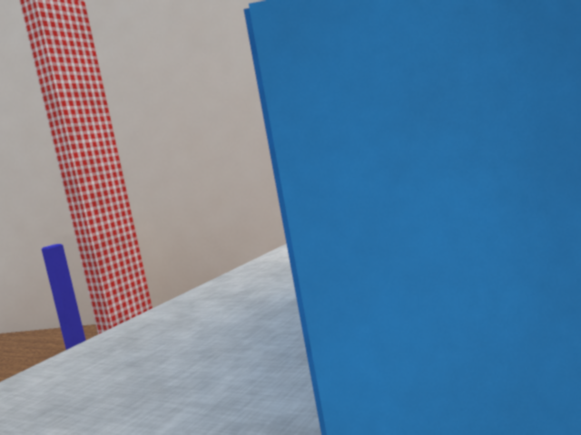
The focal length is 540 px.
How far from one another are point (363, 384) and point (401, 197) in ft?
0.349

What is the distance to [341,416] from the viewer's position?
0.301 meters

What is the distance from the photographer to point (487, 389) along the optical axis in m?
0.296

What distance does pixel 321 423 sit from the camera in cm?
31.0

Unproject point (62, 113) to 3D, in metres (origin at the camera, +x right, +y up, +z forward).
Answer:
(-0.686, 0.313, 1.633)

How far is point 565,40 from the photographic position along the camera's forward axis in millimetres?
269

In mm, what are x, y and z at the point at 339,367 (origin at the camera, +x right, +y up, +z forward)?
(27, -83, 298)

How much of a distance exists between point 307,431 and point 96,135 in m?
1.527

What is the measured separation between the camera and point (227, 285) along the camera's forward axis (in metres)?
0.929

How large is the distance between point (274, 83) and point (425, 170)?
91 millimetres

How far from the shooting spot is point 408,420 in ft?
0.986

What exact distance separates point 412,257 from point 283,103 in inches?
4.19

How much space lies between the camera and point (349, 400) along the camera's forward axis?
0.984 ft

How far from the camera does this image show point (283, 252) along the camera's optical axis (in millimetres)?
1126

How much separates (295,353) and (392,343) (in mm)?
289

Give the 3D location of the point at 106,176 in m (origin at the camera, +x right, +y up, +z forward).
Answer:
(-0.594, 0.134, 1.754)

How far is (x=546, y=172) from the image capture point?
0.915 feet

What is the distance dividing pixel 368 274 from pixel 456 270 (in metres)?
0.047
